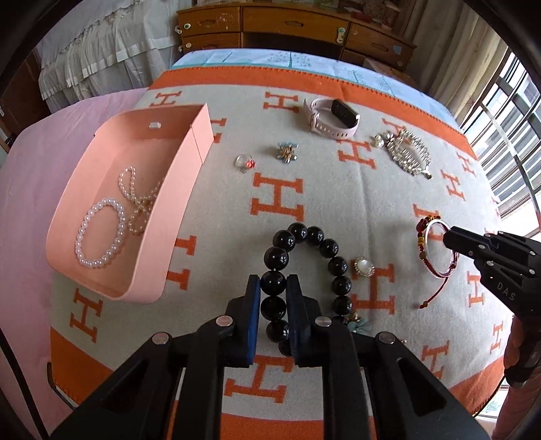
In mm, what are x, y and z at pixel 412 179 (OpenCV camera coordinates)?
(168, -58, 198)

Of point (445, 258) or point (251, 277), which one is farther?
point (445, 258)

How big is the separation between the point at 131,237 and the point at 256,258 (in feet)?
0.366

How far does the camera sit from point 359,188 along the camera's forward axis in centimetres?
18.6

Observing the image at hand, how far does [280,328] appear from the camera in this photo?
0.120m

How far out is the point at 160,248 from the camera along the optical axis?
0.135 meters

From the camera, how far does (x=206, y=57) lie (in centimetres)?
29.8

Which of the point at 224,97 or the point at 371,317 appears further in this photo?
the point at 224,97

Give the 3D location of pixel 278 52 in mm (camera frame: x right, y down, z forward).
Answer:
(18, -367, 315)

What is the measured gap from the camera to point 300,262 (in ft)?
0.513

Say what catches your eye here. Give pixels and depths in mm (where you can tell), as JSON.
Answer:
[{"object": "flower clip", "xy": [358, 322], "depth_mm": 139}, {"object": "pink box", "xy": [169, 217], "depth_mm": 144}, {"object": "pearl brooch", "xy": [363, 267], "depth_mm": 156}, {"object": "red bracelet", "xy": [423, 237]}, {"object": "pink watch", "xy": [333, 118], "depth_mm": 224}, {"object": "black bead bracelet", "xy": [325, 244]}]

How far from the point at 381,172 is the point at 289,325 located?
0.190m

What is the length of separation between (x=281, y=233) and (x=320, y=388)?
0.122 meters

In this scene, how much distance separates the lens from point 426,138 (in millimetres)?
236

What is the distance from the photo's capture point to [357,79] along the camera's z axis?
0.942 ft

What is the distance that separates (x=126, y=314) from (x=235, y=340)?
124 millimetres

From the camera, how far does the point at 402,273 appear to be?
0.156 meters

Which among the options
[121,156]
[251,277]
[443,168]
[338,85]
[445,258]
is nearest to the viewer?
[251,277]
